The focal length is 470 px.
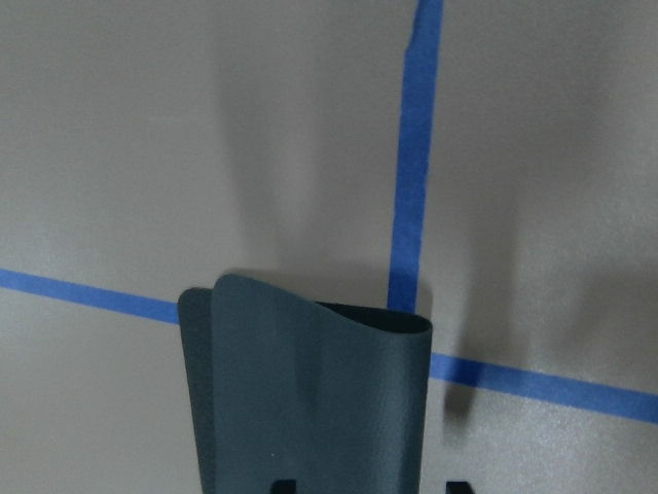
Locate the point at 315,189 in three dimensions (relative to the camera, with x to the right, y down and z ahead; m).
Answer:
(-0.005, -0.020, 0.169)

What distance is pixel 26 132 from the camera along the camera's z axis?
0.208m

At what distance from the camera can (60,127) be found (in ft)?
0.657

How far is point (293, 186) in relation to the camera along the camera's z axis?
17.2cm

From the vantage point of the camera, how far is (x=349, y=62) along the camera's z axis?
15.2cm

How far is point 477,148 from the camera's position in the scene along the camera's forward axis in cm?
14.7

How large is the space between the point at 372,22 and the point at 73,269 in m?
0.173

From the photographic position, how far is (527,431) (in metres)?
0.168

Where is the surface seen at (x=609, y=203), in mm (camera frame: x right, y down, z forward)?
(82, -12, 139)

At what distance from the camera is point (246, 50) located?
0.163 meters

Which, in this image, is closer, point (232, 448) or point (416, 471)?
point (416, 471)

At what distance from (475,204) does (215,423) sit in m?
0.146

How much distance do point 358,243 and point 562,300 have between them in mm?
69

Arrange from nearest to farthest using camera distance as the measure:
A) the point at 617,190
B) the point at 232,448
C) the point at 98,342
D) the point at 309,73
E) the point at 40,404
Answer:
the point at 617,190 → the point at 309,73 → the point at 232,448 → the point at 98,342 → the point at 40,404

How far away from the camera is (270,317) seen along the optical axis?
18.1cm

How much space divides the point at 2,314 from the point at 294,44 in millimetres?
213

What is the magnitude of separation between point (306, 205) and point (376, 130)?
1.46 inches

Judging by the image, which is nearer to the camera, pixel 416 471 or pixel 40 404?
pixel 416 471

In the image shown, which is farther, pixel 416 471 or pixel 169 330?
pixel 169 330

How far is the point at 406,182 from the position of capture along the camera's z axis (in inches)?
6.20

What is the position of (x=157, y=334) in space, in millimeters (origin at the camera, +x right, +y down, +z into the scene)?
(-78, 41, 215)

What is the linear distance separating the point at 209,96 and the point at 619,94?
0.431 feet

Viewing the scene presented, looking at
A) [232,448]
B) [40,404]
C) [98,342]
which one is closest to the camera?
[232,448]
